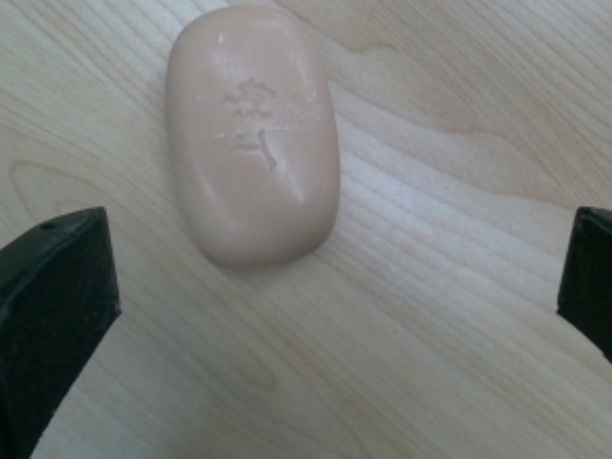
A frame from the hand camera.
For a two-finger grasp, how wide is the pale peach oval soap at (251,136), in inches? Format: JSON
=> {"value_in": 2.2}
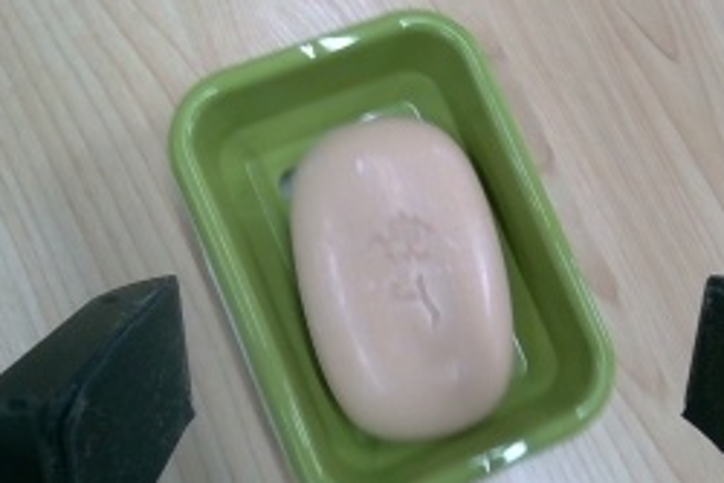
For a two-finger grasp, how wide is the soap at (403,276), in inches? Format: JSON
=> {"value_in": 2.2}
